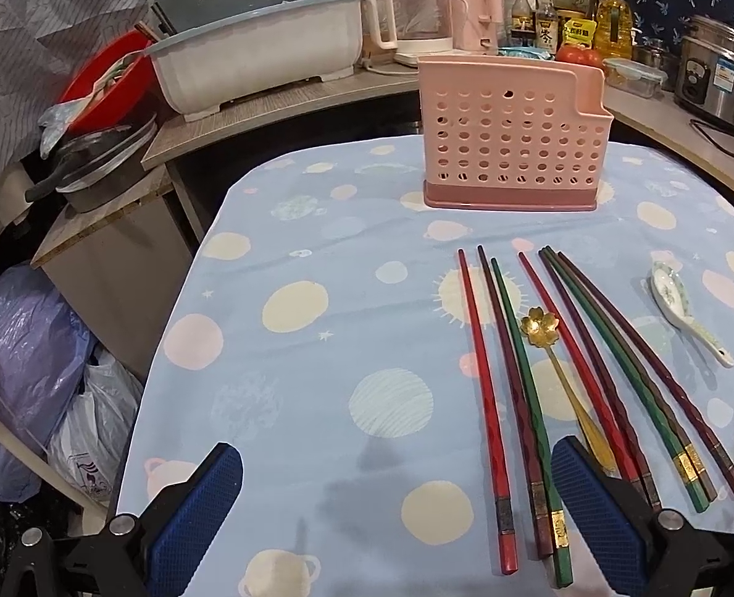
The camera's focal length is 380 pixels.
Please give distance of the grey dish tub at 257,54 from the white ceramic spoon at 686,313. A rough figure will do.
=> 28 in
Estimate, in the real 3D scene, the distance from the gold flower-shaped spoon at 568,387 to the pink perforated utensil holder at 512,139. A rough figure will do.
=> 9 in
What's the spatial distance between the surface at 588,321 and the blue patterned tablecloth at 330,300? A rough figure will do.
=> 7 in
